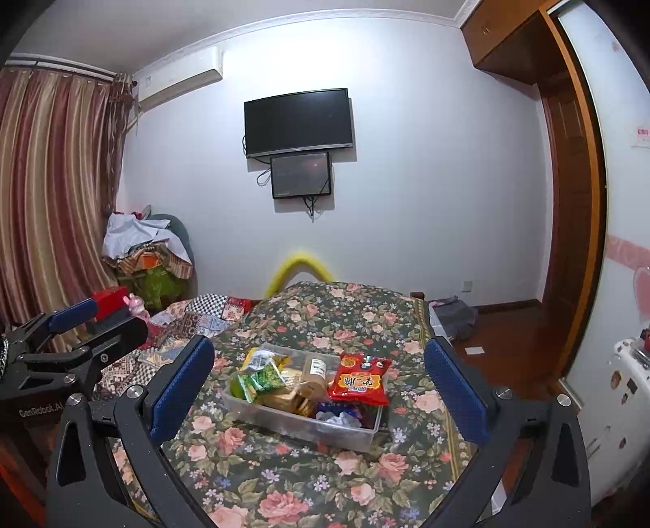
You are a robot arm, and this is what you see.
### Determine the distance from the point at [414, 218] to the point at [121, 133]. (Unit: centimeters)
About 260.3cm, straight-line.

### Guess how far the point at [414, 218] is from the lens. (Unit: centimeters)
The camera is 161.2cm from the point at [414, 218].

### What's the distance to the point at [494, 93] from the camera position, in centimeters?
122.0cm, roughly.

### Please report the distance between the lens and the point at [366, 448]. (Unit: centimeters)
I'd say 30.6cm.

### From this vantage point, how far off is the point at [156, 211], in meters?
Somewhere near 1.794m.

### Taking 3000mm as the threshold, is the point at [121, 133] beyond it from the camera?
nope

